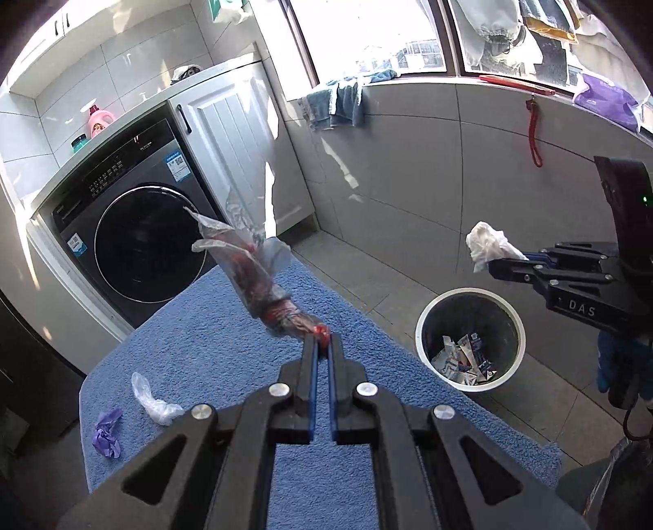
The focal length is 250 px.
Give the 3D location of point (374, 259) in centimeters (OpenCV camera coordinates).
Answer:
(21.9, -6.5, 105.2)

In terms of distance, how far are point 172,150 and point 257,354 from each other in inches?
31.74

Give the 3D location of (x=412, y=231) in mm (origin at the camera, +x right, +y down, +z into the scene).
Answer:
(284, -140, 758)

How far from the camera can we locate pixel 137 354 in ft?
1.171

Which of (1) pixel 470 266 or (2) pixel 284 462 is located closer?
(2) pixel 284 462

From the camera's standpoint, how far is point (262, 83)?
76.9 centimetres

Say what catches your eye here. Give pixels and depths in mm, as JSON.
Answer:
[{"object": "trash bin", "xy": [425, 322], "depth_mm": 494}]

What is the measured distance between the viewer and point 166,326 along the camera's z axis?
388mm

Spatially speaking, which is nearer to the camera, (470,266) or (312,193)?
(470,266)

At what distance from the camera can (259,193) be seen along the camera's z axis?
1.014 meters

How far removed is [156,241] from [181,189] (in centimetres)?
21.7

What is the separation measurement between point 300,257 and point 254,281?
106.8 cm

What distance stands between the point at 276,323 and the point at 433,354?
55.0 cm

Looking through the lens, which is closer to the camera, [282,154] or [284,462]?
[284,462]

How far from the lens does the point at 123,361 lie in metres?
0.353

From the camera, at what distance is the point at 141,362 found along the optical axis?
0.341 m

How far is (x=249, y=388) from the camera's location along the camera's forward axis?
26.9 centimetres

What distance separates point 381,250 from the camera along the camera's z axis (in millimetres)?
974
